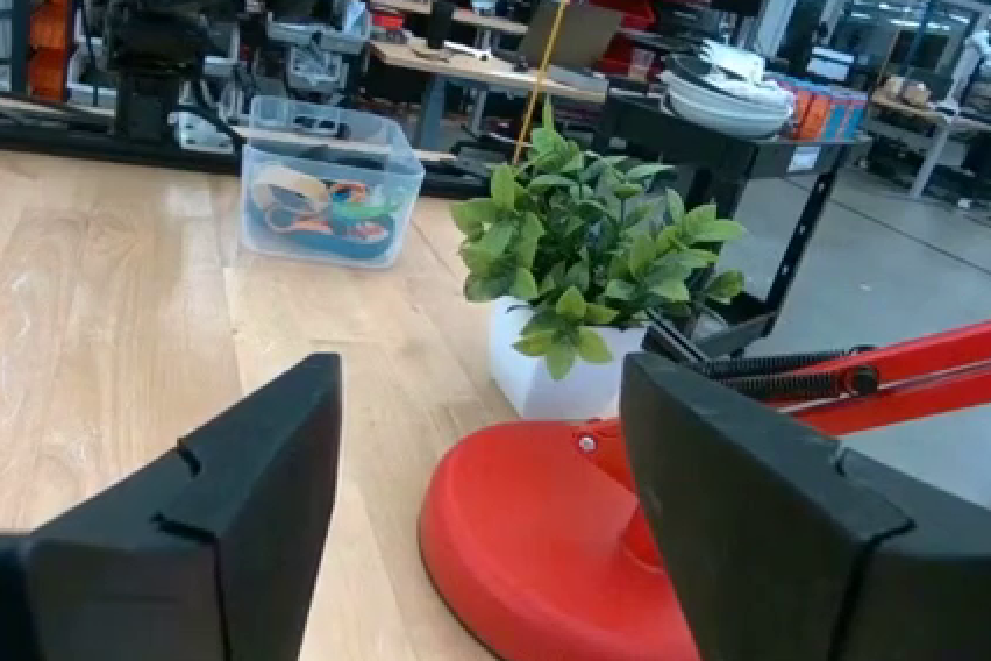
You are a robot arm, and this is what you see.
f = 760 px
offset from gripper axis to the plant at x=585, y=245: Right by 0.08 m, then down by 0.08 m.
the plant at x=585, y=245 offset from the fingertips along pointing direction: 0.27 m.
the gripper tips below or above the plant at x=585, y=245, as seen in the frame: Below.
